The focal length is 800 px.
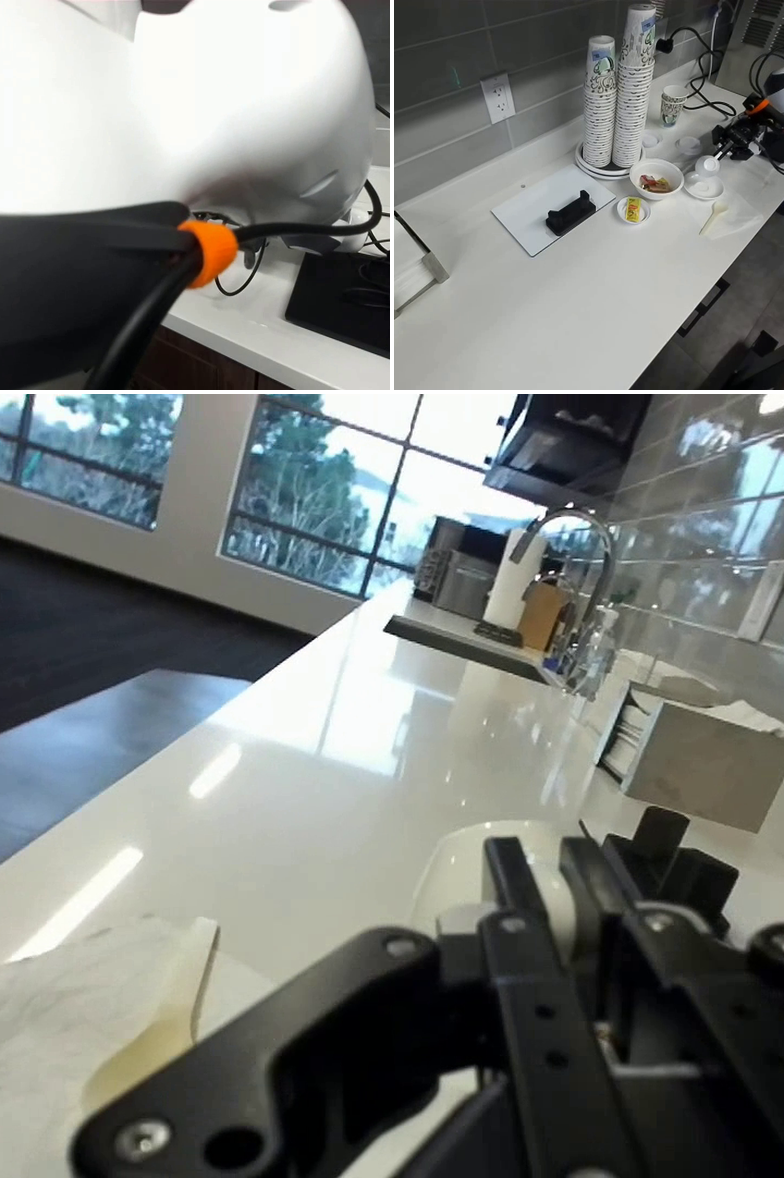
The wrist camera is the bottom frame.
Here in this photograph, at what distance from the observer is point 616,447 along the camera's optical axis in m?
2.266

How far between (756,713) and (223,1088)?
37.68 inches

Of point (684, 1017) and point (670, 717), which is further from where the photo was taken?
point (670, 717)

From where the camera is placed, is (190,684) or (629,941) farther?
(190,684)

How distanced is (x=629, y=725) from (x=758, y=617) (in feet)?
1.053

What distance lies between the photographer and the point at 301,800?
1.736ft

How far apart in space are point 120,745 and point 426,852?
218.0 centimetres

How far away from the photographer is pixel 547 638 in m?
2.054

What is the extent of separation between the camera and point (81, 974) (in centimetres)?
28.3

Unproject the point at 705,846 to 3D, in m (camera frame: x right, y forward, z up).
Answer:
(0.299, 0.758, -0.058)

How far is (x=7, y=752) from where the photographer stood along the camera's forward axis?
221.4 cm

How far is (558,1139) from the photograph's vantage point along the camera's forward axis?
0.074m

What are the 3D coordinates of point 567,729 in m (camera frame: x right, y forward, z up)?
(0.244, 1.105, 0.079)

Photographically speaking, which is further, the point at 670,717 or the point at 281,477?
the point at 281,477

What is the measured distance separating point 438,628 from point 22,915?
1496 mm

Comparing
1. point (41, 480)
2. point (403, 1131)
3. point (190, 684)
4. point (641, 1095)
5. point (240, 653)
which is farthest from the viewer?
point (41, 480)

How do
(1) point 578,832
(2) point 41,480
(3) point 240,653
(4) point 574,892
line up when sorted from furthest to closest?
1. (2) point 41,480
2. (3) point 240,653
3. (1) point 578,832
4. (4) point 574,892

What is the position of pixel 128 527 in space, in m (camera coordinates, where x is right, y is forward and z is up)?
(-1.550, 4.745, 1.526)

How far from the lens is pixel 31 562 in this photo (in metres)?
4.727

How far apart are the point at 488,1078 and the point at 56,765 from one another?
2.325 m

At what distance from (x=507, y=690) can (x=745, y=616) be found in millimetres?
361

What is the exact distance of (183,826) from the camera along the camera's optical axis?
0.438m

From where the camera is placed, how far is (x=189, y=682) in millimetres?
3433
